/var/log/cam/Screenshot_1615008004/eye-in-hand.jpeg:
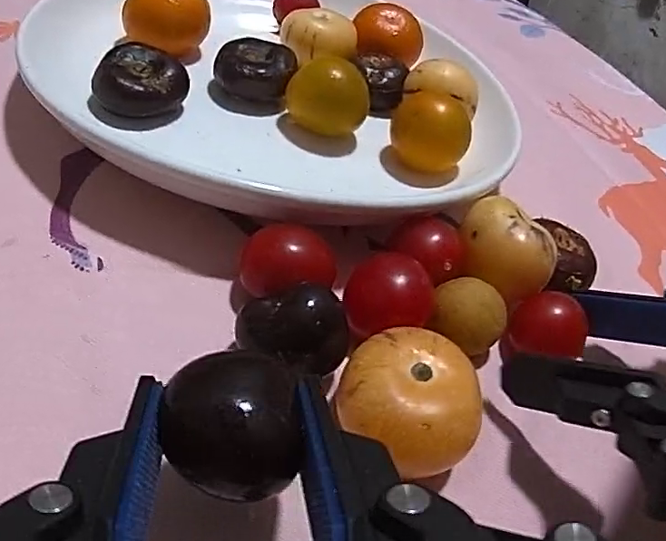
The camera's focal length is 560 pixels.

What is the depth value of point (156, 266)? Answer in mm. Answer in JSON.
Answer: {"value_mm": 185}
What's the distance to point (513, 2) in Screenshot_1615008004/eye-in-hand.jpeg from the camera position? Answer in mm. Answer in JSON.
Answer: {"value_mm": 589}
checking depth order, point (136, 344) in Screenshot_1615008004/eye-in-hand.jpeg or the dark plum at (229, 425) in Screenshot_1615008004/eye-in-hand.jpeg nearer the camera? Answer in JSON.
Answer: {"value": "dark plum at (229, 425) in Screenshot_1615008004/eye-in-hand.jpeg"}
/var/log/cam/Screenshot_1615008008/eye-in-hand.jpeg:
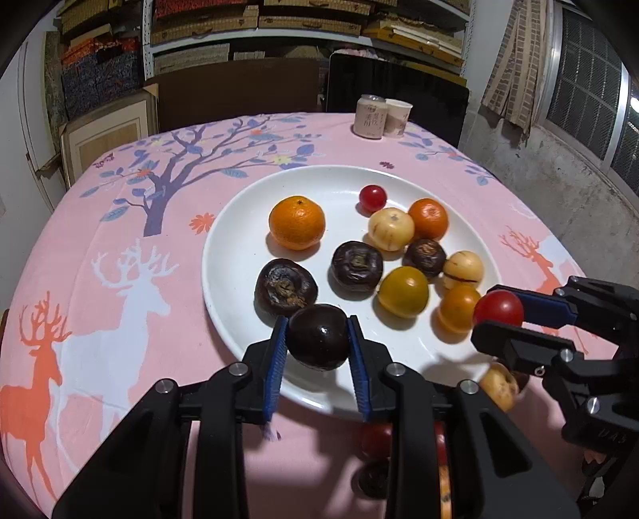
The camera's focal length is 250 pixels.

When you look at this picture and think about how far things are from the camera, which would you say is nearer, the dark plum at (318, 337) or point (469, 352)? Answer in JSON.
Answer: {"value": "dark plum at (318, 337)"}
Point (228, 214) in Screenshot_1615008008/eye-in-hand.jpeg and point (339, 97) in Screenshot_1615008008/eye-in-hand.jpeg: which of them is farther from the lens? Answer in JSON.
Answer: {"value": "point (339, 97) in Screenshot_1615008008/eye-in-hand.jpeg"}
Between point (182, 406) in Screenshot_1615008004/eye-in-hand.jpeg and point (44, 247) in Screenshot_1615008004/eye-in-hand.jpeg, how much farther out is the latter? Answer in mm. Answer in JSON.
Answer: {"value_mm": 71}
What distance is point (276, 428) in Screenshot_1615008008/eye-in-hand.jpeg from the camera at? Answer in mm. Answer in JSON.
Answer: {"value_mm": 124}
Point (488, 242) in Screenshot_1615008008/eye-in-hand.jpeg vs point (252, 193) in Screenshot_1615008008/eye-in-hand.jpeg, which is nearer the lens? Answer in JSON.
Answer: {"value": "point (252, 193) in Screenshot_1615008008/eye-in-hand.jpeg"}
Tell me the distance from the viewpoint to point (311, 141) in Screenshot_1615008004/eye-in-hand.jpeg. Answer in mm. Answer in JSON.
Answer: {"value_mm": 252}
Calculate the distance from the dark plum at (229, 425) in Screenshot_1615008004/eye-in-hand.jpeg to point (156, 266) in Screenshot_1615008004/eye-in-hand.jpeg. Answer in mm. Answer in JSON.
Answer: {"value_mm": 98}
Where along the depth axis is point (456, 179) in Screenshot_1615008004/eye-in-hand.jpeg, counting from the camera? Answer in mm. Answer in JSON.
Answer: {"value_mm": 253}
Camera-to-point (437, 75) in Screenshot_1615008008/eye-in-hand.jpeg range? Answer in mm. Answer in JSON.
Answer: {"value_mm": 1043}
